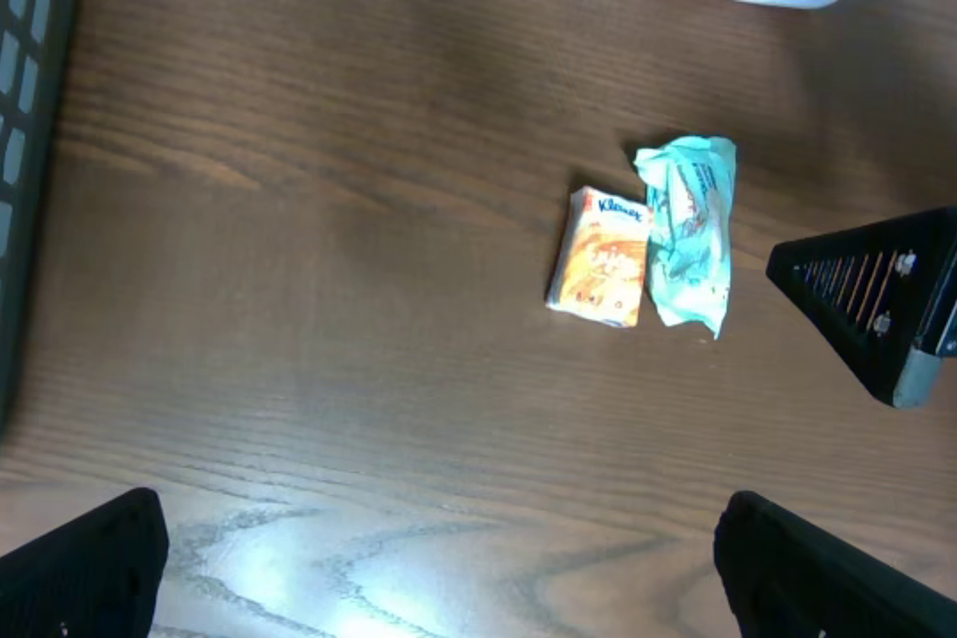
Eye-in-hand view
[request] What would you say the width of the orange packet located at <599, 273> is?
[reply] Approximately 49 millimeters
[request] Could you tell me the width of the teal packet located at <686, 169>?
[reply] Approximately 44 millimeters
[request] What size is the orange packet located at <599, 273> along its longest edge?
[reply] Approximately 73 millimeters
[request] What's the distance to the orange packet located at <599, 273> from the camera position?
[reply] Approximately 333 millimeters
